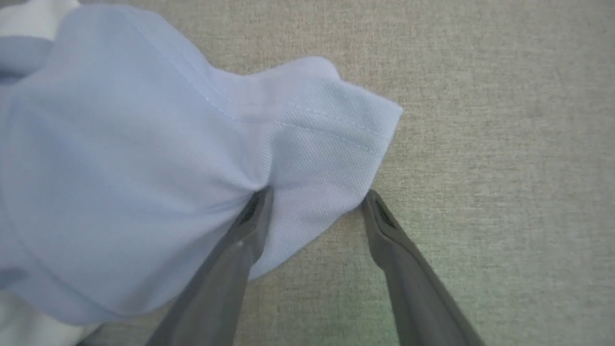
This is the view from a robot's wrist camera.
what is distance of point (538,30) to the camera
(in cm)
10.9 cm
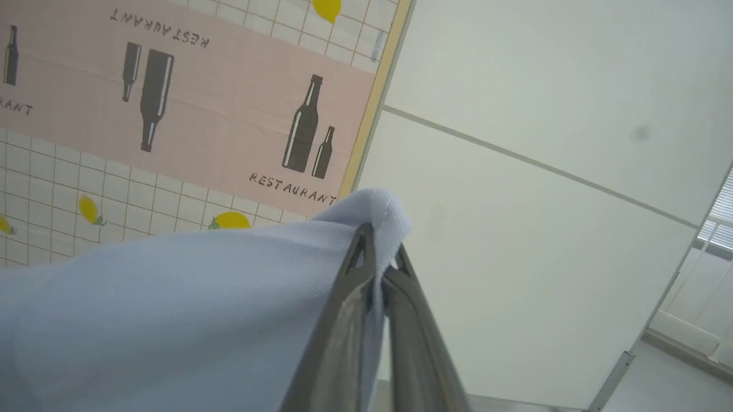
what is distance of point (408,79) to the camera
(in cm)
61.0 cm
